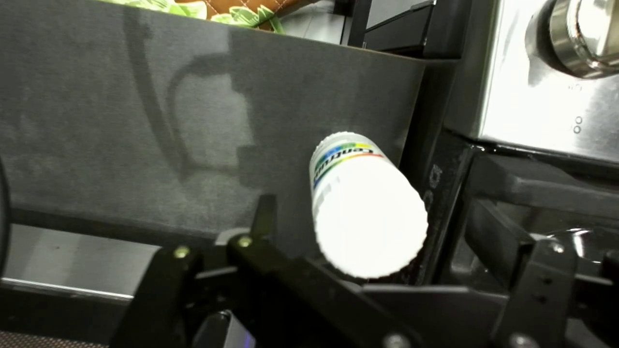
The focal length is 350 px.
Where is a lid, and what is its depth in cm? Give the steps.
Location: (370, 227)
Opposite edges: (332, 264), (409, 183)
Apparent size = sqrt((409 - 332)^2 + (264 - 183)^2) = 112 px
Real size ≈ 5.4 cm
Distance = focal length * real size / apparent size = 350 * 5.4 / 112 = 16.9 cm
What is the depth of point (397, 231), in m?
0.170
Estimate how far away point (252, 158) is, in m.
0.265
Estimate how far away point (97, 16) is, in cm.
23.3
